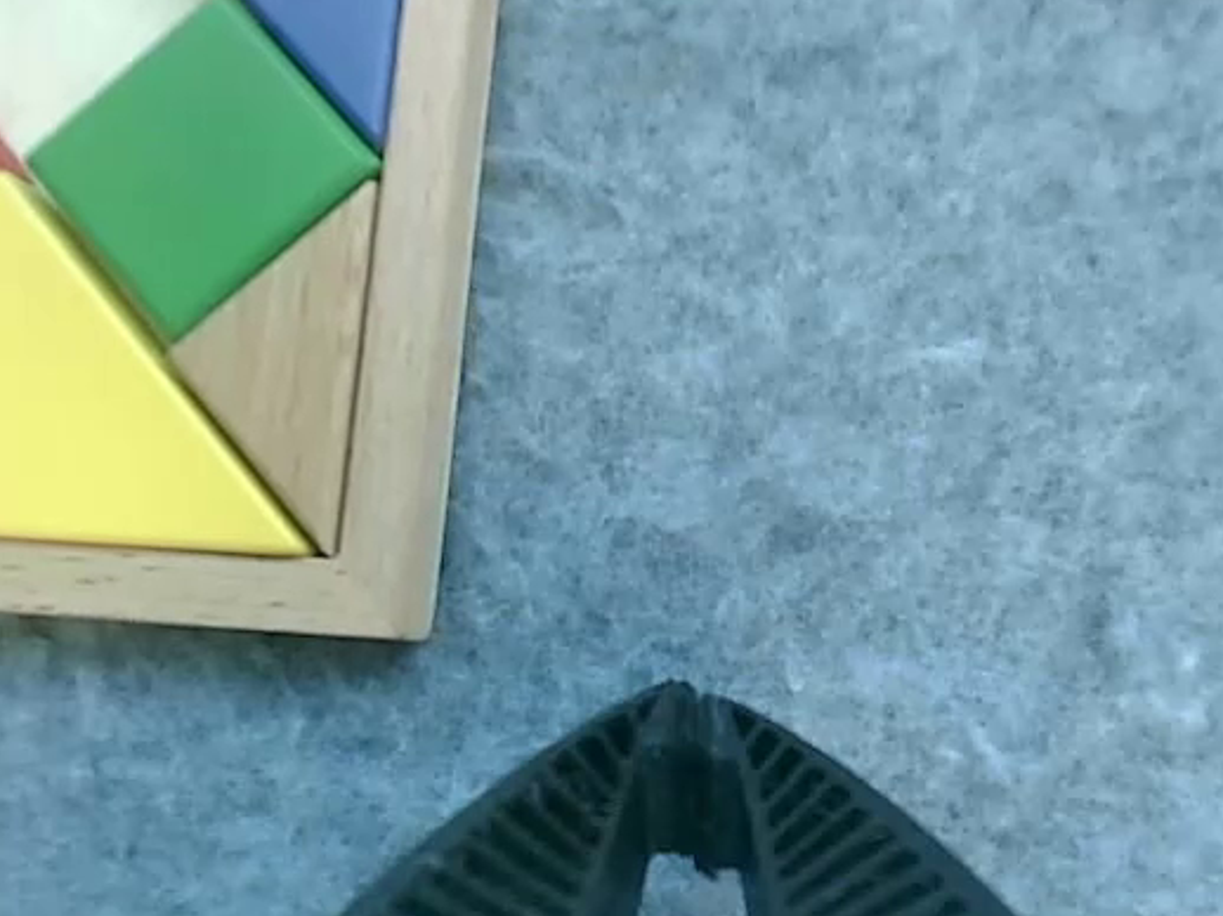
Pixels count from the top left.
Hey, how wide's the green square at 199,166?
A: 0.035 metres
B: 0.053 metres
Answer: A
